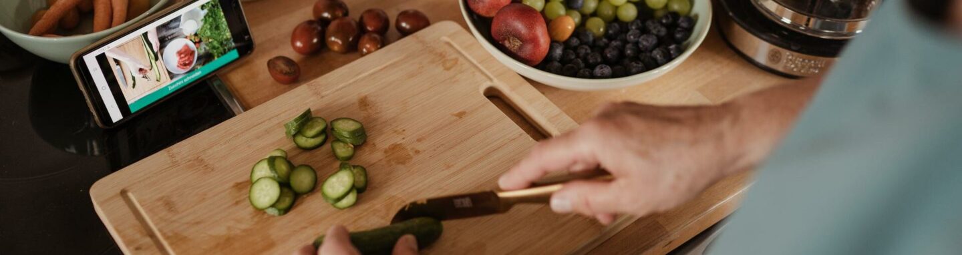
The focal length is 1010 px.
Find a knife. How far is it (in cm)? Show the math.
Pixel: (491, 200)
Edges: (391, 219), (612, 177)
Apparent size = sqrt((612 - 391)^2 + (219 - 177)^2) = 225 px
Actual size: about 17.9 cm
Distance from the camera = focal length * actual size / apparent size = 1010 * 17.9 / 225 = 80.4 cm
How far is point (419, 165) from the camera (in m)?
0.885
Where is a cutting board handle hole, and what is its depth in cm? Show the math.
Pixel: (515, 113)
Edges: (485, 89), (544, 139)
Apparent size = sqrt((544 - 485)^2 + (139 - 89)^2) = 77 px
Actual size: about 7.4 cm
Distance from the camera = focal length * actual size / apparent size = 1010 * 7.4 / 77 = 97.1 cm
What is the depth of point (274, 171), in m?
0.847
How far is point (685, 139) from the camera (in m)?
0.648
